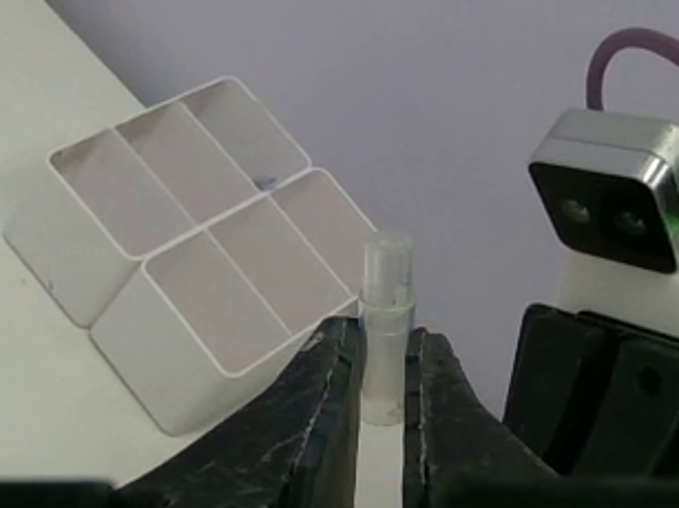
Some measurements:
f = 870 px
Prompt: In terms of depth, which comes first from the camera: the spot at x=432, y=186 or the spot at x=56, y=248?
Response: The spot at x=56, y=248 is in front.

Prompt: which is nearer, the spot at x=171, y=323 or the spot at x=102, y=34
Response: The spot at x=171, y=323 is in front.

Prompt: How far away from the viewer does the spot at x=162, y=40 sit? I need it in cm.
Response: That's 83.9 centimeters.

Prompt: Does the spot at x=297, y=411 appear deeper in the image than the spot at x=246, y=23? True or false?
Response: false

